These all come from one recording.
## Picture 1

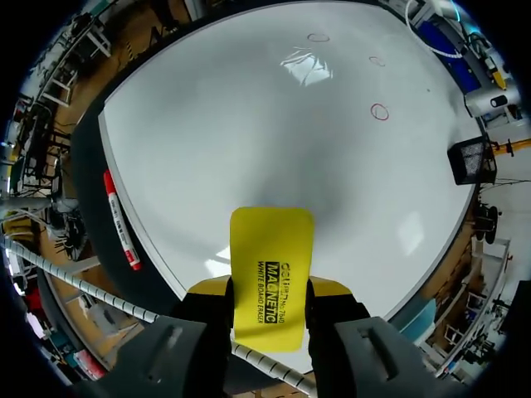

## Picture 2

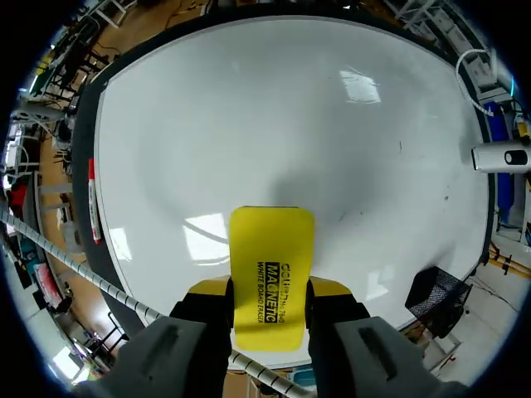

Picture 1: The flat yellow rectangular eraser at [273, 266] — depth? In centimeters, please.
approx. 9.0 centimetres

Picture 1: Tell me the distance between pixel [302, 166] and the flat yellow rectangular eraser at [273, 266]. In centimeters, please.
approx. 11.8 centimetres

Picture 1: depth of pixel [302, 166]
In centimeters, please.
approx. 17.8 centimetres

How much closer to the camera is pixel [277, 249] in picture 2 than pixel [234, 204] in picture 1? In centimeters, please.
8.2 centimetres

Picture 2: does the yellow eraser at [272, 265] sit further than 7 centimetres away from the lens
yes

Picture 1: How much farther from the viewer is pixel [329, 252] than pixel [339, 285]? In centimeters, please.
approx. 9.4 centimetres

